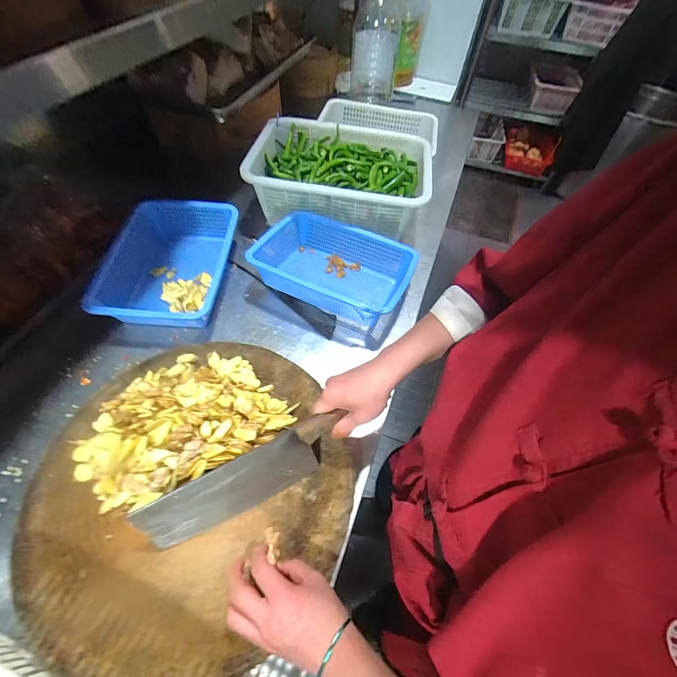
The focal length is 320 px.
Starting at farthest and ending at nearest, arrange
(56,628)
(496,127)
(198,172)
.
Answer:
(496,127) → (198,172) → (56,628)

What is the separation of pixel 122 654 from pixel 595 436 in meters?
0.486

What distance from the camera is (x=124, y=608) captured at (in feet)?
1.173

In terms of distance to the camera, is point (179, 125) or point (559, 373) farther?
point (179, 125)

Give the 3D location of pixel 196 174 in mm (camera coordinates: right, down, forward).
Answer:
(-473, -546, 1071)

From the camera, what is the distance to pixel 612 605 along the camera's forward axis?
14.9 cm

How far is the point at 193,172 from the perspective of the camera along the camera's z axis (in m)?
1.063

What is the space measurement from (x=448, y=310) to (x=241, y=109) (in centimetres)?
80.2

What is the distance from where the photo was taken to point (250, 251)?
24.62 inches

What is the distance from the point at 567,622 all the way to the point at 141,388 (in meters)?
0.498

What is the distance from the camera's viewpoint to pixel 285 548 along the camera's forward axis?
39.9cm

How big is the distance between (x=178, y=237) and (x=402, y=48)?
3.483 ft

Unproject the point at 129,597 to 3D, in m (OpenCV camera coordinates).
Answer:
(-0.237, 0.294, 0.363)

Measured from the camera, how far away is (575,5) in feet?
5.213

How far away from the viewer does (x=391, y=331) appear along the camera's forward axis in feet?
2.155

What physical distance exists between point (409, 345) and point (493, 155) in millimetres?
2558

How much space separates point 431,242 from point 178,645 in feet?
3.128

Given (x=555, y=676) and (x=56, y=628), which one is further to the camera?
(x=56, y=628)

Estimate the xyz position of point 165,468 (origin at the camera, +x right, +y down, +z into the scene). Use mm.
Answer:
(-223, 168, 414)

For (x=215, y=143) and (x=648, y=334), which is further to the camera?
(x=215, y=143)

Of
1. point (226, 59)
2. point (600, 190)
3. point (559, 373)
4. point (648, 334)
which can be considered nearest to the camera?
point (648, 334)

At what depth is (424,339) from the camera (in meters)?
0.393

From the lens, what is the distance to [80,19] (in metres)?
0.549
